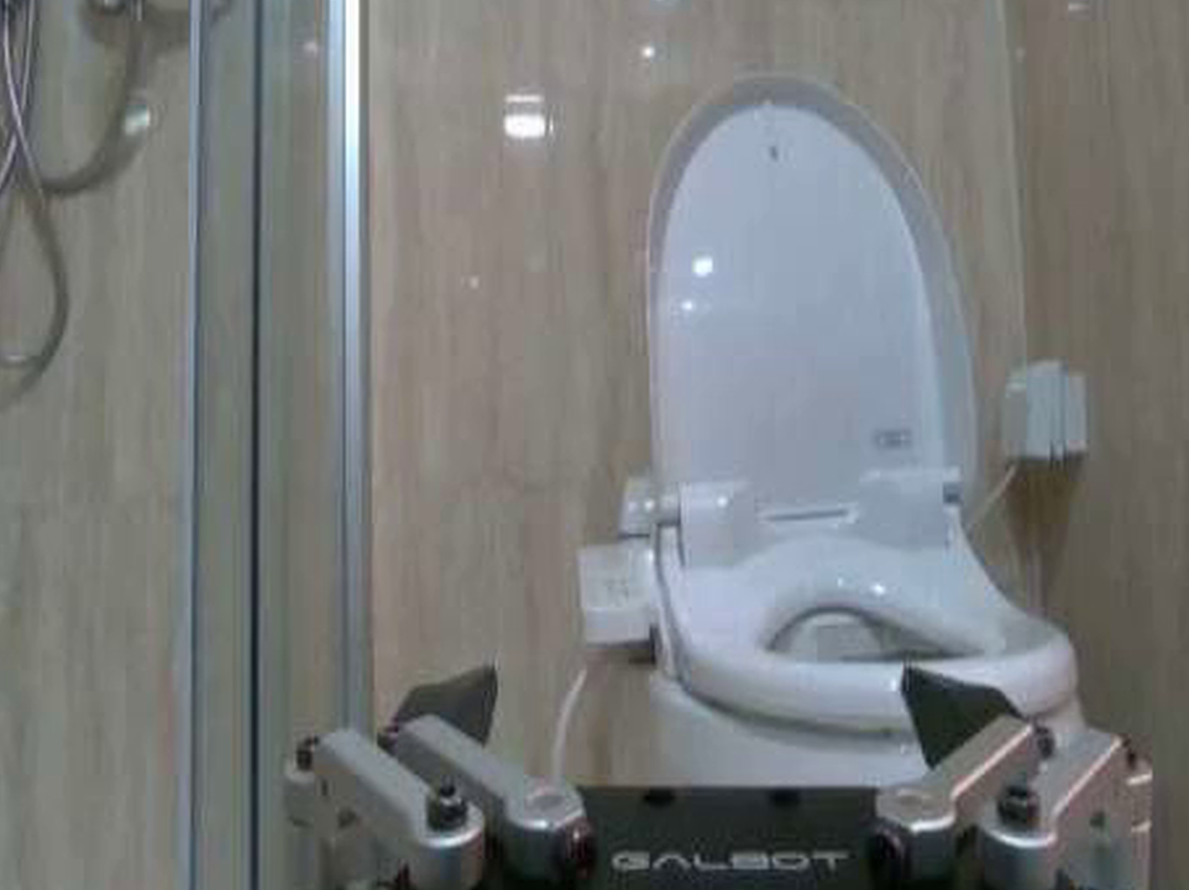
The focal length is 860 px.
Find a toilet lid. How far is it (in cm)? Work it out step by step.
Location: (810, 344)
Edges: (650, 301), (956, 287)
Size in the image = √((956 - 650)² + (301 - 287)²) = 306 px
Actual size ≈ 38.6 cm
Distance = focal length · actual size / size in the image = 860 · 38.6 / 306 = 108.5 cm
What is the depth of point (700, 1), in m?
1.391
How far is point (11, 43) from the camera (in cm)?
122.5
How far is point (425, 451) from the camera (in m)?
1.264
